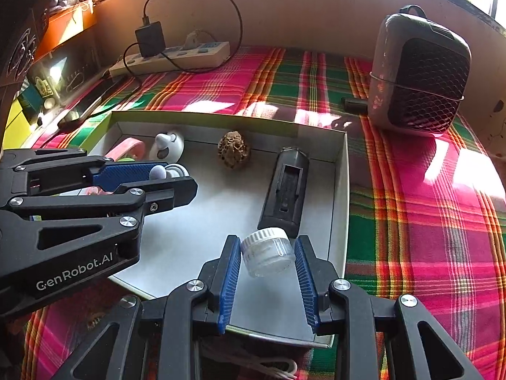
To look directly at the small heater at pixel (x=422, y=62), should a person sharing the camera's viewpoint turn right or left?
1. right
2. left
1. right
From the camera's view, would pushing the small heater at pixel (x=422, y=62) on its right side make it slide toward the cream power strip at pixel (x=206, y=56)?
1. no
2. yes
2. yes
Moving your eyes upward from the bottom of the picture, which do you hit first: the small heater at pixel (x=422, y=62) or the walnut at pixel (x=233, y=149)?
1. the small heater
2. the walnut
2. the walnut
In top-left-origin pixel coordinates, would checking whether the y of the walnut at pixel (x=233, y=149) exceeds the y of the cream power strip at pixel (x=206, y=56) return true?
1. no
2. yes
2. yes
